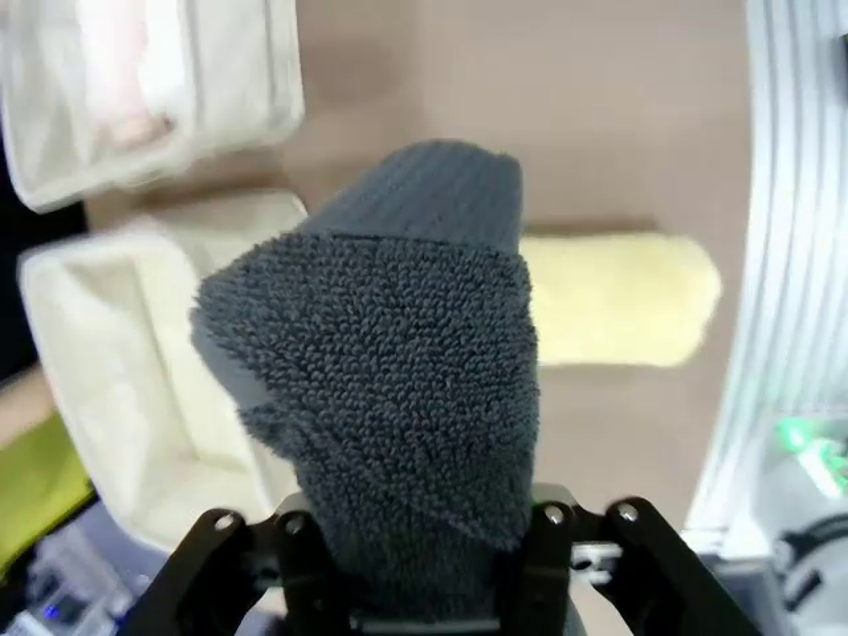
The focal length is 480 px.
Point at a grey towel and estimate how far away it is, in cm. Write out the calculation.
Location: (399, 384)
Edge pixels: (234, 400), (537, 371)
Size in pixels = √((537 − 234)² + (400 − 371)²) = 304 px
True size ≈ 6.2 cm
Distance from the camera = focal length × true size ÷ size in pixels = 480 × 6.2 ÷ 304 = 9.8 cm
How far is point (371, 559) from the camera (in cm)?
9.1
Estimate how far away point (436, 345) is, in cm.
9.0
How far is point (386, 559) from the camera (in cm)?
9.1
